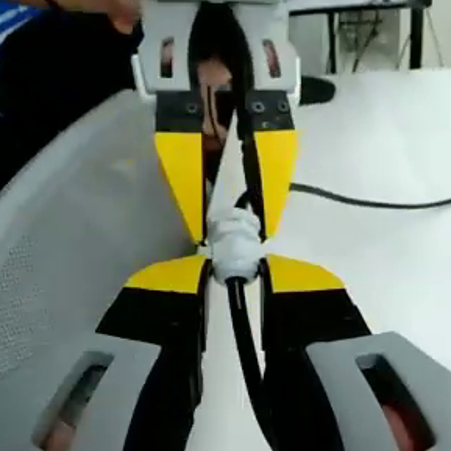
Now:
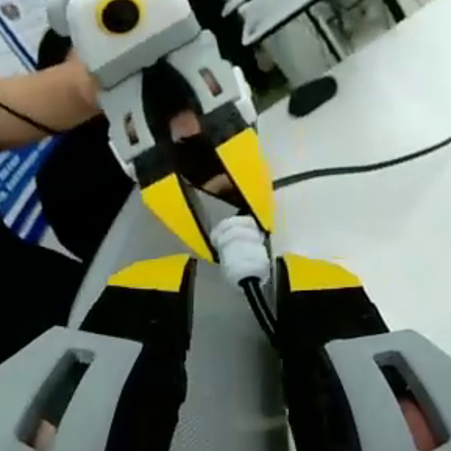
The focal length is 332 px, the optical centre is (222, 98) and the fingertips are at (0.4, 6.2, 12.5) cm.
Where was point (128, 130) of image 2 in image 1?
[163, 56]
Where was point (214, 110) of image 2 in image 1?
[266, 90]
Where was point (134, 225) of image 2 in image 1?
[95, 138]
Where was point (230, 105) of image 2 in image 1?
[282, 94]
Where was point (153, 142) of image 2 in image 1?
[188, 87]
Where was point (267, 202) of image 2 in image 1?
[279, 206]
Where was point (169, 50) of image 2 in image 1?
[240, 0]
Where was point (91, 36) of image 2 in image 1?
out of view
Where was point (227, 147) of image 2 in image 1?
[266, 137]
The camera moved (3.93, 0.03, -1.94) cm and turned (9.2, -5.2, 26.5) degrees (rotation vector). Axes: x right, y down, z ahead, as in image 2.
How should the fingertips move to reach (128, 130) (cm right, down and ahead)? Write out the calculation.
Match in image 1: (163, 56)
Lens distortion: small
With the camera's turn undone = (163, 56) rotated by (-9.2, 5.2, -26.5) degrees = (192, 131)
Shift in x = 192 - 128 = 64 px
Pixels from centre = 192 - 222 = -30 px
Depth = (focal length × move right - pixels from centre × move ahead) / shift = (332 × 3.93 - (-30) × (-1.94)) / 64 = (1304.76 - 58.2) / 64 = 1246.56 / 64 = 19.5 cm
Right of the camera = (x - centre x) × depth / focal length = (128 - 222) × 19.5 / 332 = -5.5 cm
Down from the camera = (y - centre y) × depth / focal length = (130 - 98) × 19.5 / 332 = 1.9 cm
Offset = (right, down, depth) - fingertips = (-5.5, 1.9, 19.5) - (0.4, 6.2, 12.5) = (-5.9, -4.3, 7.0) cm
If I closed now, would that point be between the fingertips? no
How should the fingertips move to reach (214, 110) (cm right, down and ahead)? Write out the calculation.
Match in image 1: (266, 90)
Lens distortion: small
With the camera's turn undone = (266, 90) rotated by (-9.2, 5.2, -26.5) degrees = (300, 116)
Shift in x = 300 - 214 = 86 px
Pixels from centre = 300 - 222 = 78 px
Depth = (focal length × move right - pixels from centre × move ahead) / shift = (332 × 3.93 - 78 × (-1.94)) / 86 = (1304.76 - (-151.32)) / 86 = 1456.08 / 86 = 16.9 cm
Right of the camera = (x - centre x) × depth / focal length = (214 - 222) × 16.9 / 332 = -0.4 cm
Down from the camera = (y - centre y) × depth / focal length = (110 - 98) × 16.9 / 332 = 0.6 cm
Offset = (right, down, depth) - fingertips = (-0.4, 0.6, 16.9) - (0.4, 6.2, 12.5) = (-0.8, -5.6, 4.4) cm
If I closed now, would that point be between the fingertips? no
